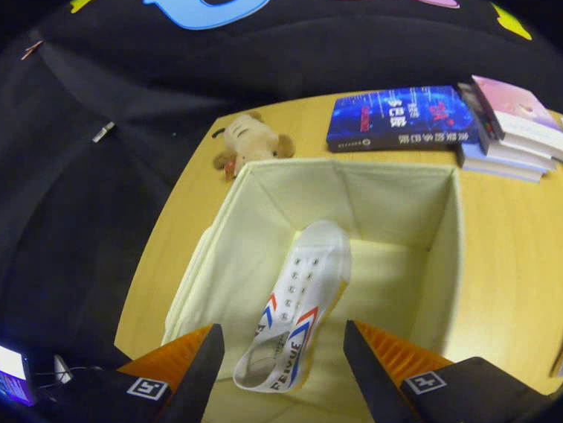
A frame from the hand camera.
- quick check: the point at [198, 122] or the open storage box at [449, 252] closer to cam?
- the open storage box at [449, 252]
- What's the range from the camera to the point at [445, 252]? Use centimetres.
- 16.0cm
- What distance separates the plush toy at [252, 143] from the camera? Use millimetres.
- 480mm
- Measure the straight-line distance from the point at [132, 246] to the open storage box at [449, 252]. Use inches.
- 40.7in
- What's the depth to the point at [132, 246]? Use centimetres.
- 86.3cm
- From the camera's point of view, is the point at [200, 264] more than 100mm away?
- yes
